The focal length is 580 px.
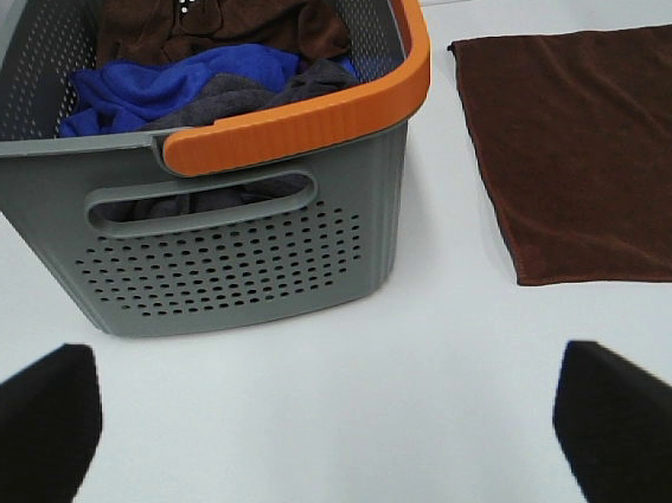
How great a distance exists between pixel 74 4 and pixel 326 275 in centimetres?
35.4

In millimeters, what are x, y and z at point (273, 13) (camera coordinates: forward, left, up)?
(527, 57, 217)

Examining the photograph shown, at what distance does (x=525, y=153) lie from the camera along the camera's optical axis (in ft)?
1.729

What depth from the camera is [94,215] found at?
311mm

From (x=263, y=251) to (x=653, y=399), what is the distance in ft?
0.911

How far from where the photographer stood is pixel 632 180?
19.64 inches

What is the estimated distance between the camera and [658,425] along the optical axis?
0.091m

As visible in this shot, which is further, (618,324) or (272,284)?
(618,324)

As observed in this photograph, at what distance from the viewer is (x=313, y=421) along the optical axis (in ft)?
1.252

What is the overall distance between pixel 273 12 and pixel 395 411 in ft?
1.196

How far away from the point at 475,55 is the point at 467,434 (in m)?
0.421

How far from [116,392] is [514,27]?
0.557 metres

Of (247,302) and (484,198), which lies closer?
(247,302)

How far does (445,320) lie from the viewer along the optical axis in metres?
0.423

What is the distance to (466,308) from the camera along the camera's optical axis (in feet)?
1.406

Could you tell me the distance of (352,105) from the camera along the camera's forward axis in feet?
0.901

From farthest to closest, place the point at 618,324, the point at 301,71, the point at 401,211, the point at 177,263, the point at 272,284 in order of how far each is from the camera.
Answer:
the point at 301,71 > the point at 401,211 > the point at 618,324 > the point at 272,284 > the point at 177,263

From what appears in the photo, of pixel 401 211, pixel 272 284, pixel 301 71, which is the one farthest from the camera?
pixel 301 71

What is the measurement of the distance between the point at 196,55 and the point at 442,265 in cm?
29.0

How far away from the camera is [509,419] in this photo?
0.375 meters

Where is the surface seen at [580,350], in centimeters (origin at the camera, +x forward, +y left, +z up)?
(11.5, -4.7, -1.9)

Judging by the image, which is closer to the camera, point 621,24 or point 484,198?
point 484,198

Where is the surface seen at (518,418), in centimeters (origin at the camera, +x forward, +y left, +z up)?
(37.6, -11.5, -10.5)
